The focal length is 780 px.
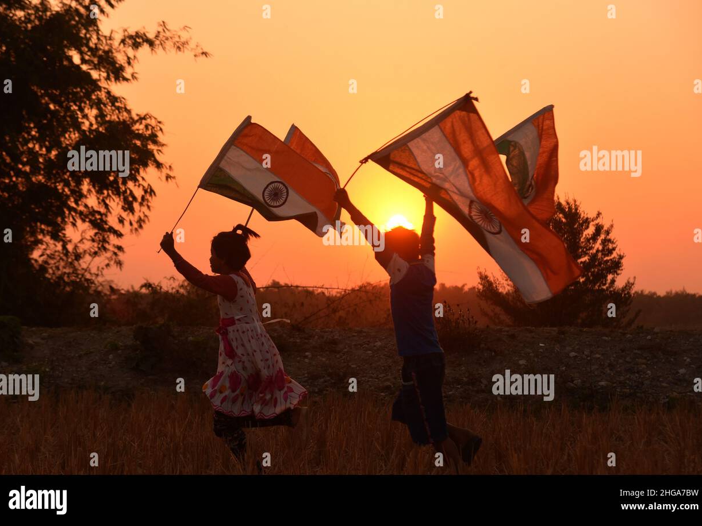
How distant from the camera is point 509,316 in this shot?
63.2ft

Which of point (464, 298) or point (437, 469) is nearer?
point (437, 469)

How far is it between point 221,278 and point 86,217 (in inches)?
596

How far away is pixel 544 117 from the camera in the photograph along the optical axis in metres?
7.19

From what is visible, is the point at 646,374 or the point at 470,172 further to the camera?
the point at 646,374

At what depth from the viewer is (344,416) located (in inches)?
327

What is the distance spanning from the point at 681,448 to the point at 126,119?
16624 mm

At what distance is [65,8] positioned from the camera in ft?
63.5

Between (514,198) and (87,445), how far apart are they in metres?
4.38

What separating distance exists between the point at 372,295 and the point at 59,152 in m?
8.73

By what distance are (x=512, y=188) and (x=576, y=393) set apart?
5.56m

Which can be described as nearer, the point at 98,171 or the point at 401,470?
the point at 401,470

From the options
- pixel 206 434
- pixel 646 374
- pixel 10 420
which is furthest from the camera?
pixel 646 374

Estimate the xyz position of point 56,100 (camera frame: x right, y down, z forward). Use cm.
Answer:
(-723, -398, 1912)

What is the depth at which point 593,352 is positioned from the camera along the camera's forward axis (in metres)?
12.3

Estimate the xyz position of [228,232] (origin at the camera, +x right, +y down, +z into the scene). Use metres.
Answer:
(-0.93, -0.23, 5.94)

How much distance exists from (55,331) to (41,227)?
20.1 feet

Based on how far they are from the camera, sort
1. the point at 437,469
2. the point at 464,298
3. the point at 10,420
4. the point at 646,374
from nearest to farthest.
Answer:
1. the point at 437,469
2. the point at 10,420
3. the point at 646,374
4. the point at 464,298

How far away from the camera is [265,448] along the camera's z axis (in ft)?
22.1

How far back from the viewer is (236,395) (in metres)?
5.85

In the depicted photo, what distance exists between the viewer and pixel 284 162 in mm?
7311

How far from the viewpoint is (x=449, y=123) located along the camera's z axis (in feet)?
21.9

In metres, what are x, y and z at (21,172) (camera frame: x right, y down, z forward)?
(-7.99, -2.20, 18.92)
